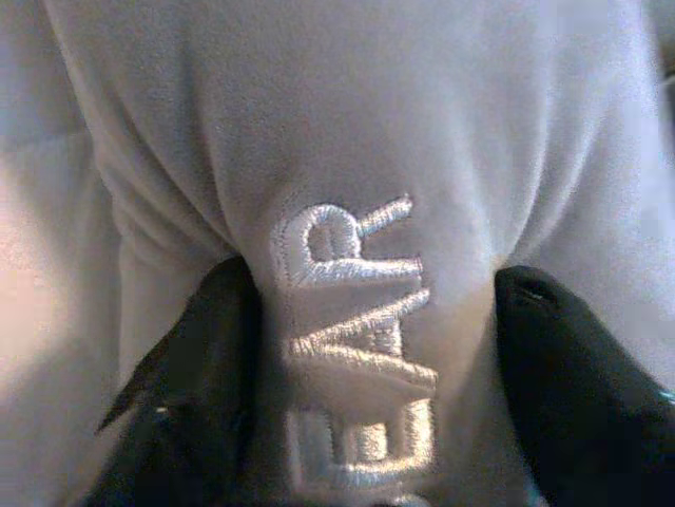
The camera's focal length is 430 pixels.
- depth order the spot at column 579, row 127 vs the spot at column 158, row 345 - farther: The spot at column 579, row 127.
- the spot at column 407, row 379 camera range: 72 millimeters.
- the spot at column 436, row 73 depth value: 73 millimeters.
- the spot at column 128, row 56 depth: 72 millimeters.
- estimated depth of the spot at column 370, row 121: 71 millimeters.
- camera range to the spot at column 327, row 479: 70 millimeters.
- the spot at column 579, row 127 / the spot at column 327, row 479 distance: 85 millimeters.
